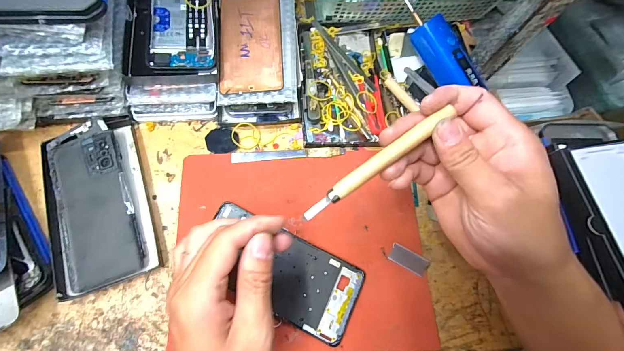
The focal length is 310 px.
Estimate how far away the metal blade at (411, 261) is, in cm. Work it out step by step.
Endpoints: (390, 249), (427, 269)
Physical span ≈ 4.3 cm
Span in pixels = √((427 - 390)² + (269 - 249)²) = 42 px
Distance from the camera = focal length × physical span / span in pixels = 310 × 4.3 / 42 = 31.7 cm
